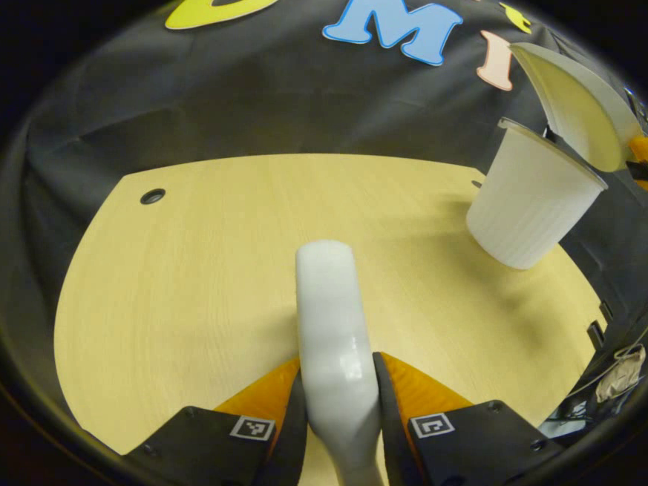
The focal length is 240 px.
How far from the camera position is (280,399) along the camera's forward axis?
0.090 meters

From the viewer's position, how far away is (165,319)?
23.6 cm

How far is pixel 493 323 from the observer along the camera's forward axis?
11.33 inches

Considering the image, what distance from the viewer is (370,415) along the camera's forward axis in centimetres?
8.8

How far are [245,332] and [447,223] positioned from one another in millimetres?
451

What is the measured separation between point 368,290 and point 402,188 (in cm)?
34.5

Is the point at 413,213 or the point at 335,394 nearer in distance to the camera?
the point at 335,394

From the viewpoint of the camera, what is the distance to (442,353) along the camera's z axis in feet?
0.808

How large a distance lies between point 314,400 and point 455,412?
0.070 m

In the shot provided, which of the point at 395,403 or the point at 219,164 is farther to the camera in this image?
the point at 219,164

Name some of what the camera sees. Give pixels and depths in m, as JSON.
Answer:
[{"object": "ribbed white plastic garbage bin", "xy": [529, 206], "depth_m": 0.296}, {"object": "small broom", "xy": [332, 322], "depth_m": 0.124}, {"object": "pale yellow wooden desktop", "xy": [199, 277], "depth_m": 0.292}]

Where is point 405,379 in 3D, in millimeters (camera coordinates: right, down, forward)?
(44, 85, 104)

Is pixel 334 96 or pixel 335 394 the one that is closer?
pixel 335 394

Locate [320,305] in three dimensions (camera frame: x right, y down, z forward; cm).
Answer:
(-0.2, 4.1, 13.1)

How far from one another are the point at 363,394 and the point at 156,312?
0.917ft

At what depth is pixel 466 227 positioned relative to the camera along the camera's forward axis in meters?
0.459

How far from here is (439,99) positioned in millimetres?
504

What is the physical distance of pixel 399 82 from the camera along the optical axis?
1.484 feet
